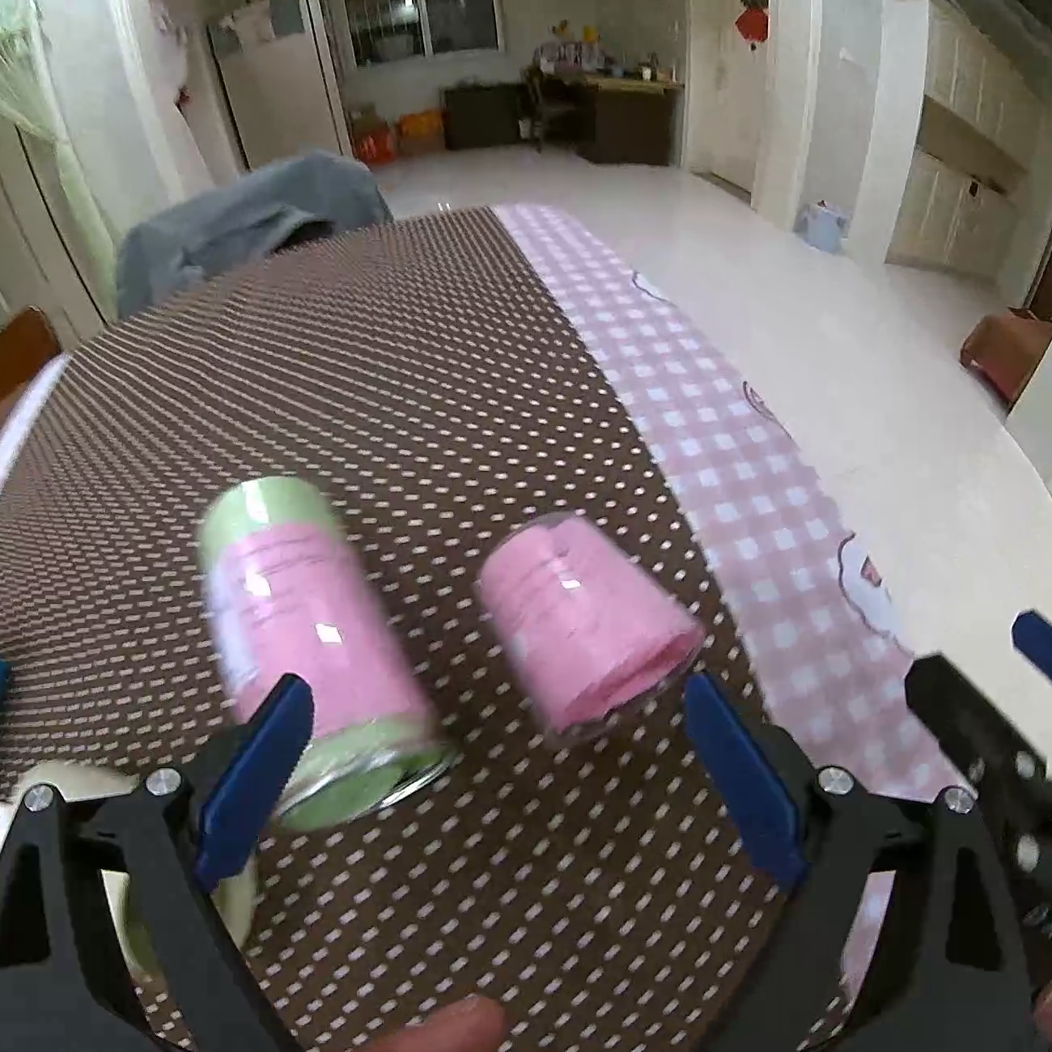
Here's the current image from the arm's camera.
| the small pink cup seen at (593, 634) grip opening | 2.2 in |
